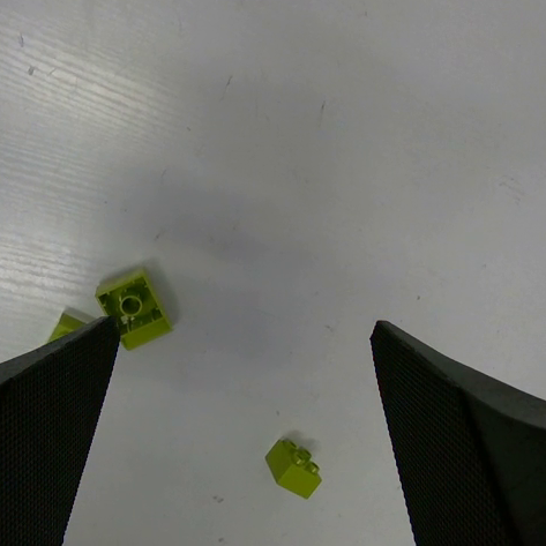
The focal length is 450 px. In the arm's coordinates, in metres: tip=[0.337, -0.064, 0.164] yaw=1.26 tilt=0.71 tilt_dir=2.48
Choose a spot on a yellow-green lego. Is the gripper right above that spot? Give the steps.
Yellow-green lego: pixel (291, 465)
Spot straight below the gripper: (186, 248)
Gap right in the picture ≈ 0.068 m
Gap up in the picture ≈ -0.157 m
Picture right, in the arm's axes = (cos(yaw), sin(yaw)) = (cos(1.26), sin(1.26)) = (0.306, 0.952)
Picture up, in the arm's axes = (-sin(yaw), cos(yaw)) = (-0.952, 0.306)
Move = gap right × picture right + gap up × picture up = 0.068 × (0.306, 0.952) + (-0.157) × (-0.952, 0.306) = (0.170, 0.017) m
New position = tip + move = (0.337, -0.064) + (0.170, 0.017) = (0.507, -0.047) m
Length of the move = √(0.170² + 0.017²) = 0.171 m
Lined up (within 0.02 m)? 0.171 ≥ 0.02, so no
